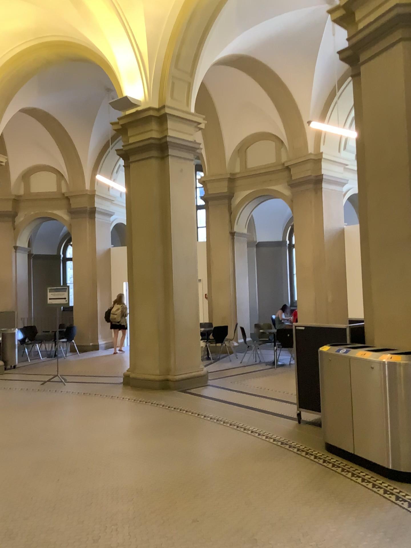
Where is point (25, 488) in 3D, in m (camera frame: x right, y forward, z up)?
(-1.45, 3.71, -1.79)

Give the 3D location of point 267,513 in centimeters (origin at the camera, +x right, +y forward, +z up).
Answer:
(44, 319, -172)

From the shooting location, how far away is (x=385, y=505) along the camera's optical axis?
10.7 feet

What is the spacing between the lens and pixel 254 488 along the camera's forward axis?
142 inches

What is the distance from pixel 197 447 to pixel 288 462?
962 mm

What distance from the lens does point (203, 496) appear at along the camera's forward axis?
137 inches

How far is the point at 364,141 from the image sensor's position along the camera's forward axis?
4707mm

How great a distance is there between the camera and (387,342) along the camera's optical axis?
4504 millimetres

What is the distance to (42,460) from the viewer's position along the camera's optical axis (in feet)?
14.1

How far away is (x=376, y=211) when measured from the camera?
4.64m

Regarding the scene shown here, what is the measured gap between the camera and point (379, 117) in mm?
4574

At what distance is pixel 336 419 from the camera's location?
4.21 meters

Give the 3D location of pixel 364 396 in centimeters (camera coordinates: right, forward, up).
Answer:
(136, 390, -109)

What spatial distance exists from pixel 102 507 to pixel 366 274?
3.30 metres
